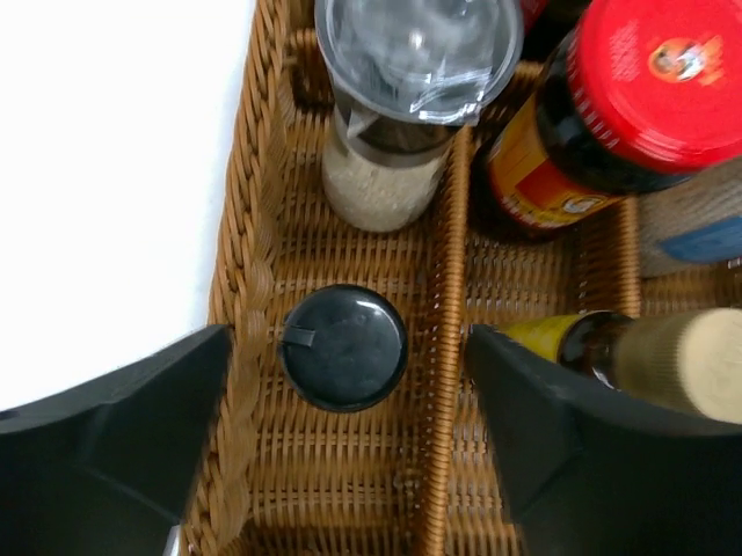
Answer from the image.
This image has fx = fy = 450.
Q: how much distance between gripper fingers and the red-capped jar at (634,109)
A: approx. 11.0 centimeters
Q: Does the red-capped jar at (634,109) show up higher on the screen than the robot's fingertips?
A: yes
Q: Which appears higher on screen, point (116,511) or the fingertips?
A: the fingertips
